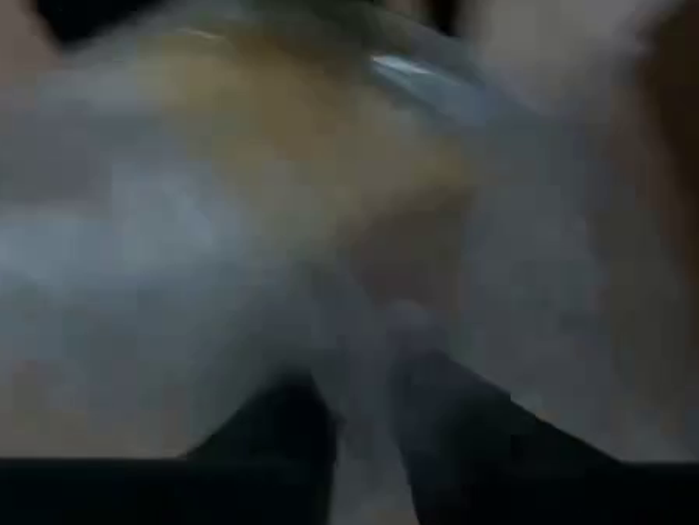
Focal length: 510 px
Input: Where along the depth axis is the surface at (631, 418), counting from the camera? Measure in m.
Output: 0.191 metres
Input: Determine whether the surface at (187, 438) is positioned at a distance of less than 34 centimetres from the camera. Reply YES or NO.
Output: YES
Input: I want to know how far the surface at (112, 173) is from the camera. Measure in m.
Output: 0.196 metres
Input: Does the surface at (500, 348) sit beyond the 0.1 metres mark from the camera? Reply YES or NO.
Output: YES
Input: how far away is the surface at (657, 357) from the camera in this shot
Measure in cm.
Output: 20.3 centimetres
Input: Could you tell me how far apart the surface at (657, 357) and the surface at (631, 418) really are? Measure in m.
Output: 0.029 metres
